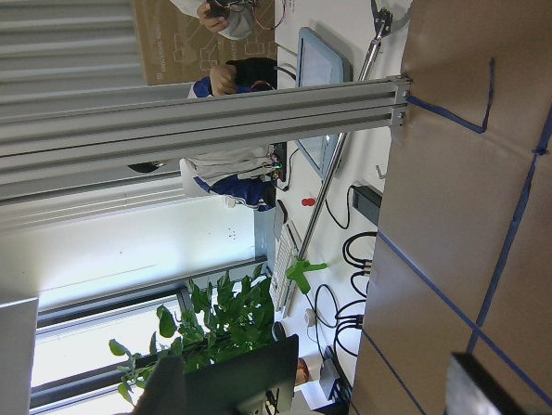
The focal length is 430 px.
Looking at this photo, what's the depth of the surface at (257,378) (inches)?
Approximately 42.7 inches

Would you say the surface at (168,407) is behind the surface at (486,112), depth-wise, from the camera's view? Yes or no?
No

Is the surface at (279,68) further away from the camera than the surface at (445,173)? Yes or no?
Yes

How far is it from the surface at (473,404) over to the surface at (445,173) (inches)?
Approximately 18.7 inches

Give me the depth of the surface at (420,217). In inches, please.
Approximately 24.6 inches

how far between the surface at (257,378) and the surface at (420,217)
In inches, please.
Approximately 26.4 inches

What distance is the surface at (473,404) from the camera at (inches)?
Approximately 4.9 inches

